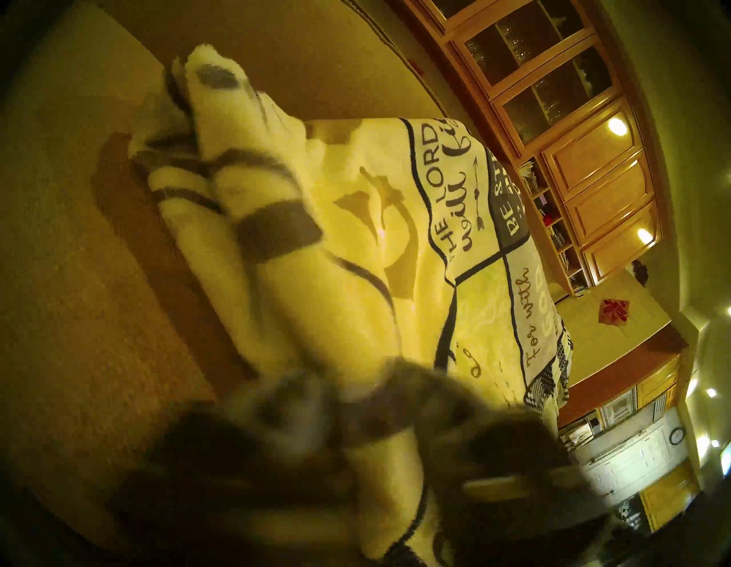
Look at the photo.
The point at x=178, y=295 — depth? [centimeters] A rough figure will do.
I'd say 11 cm.

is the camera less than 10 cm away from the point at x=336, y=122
nope

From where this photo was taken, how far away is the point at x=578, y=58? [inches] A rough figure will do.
The depth is 51 in.

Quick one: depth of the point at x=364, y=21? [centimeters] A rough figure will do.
Looks like 32 cm.

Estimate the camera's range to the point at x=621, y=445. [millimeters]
Around 3305 mm.

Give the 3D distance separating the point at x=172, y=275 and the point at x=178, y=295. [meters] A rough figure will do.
approx 0.01 m

